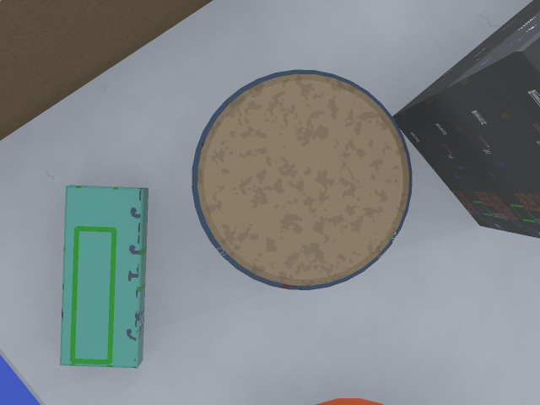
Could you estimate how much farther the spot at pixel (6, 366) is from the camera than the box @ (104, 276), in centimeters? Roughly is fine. That's about 69 centimetres.
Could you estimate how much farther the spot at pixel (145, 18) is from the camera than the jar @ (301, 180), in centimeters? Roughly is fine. That's about 9 centimetres.
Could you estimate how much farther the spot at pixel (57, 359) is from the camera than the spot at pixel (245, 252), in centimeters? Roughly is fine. That's about 15 centimetres.
